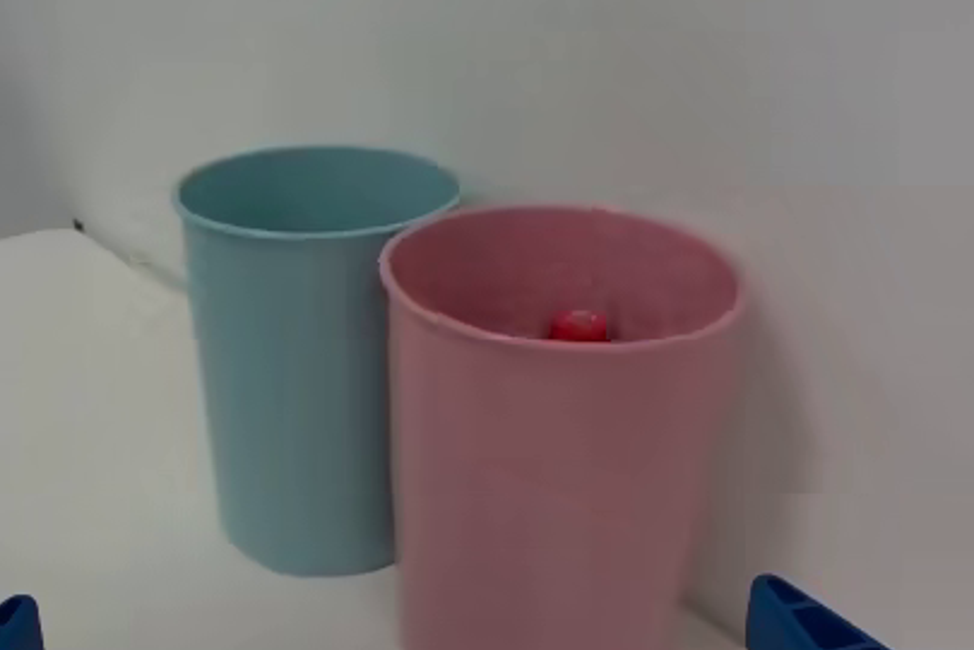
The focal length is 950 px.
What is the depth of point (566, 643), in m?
0.43
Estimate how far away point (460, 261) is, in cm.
49.4
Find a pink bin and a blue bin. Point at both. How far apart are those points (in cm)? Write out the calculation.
Pink bin: pixel (544, 535), depth ≈ 40.9 cm
Blue bin: pixel (289, 316), depth ≈ 48.6 cm
Difference across the image ≈ 15.3 cm
Depth difference = 48.6 - 40.9 = 7.7 cm
Distance = √(difference across the image² + depth difference²) = √(15.3² + 7.7²) = 17.1 cm
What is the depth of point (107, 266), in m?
1.00
